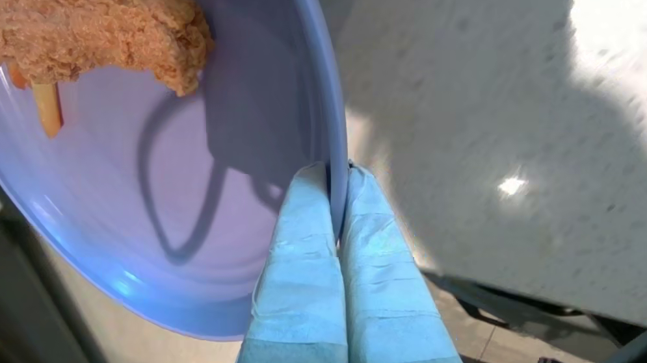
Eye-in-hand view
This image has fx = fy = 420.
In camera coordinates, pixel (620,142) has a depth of 16.9 centimetres.
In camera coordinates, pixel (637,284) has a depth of 19.8 centimetres.
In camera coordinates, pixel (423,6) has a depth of 16.4 centimetres.
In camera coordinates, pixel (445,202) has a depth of 20.7 centimetres.
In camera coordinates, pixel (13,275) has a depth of 30.0 centimetres.
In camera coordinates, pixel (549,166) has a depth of 18.2 centimetres.
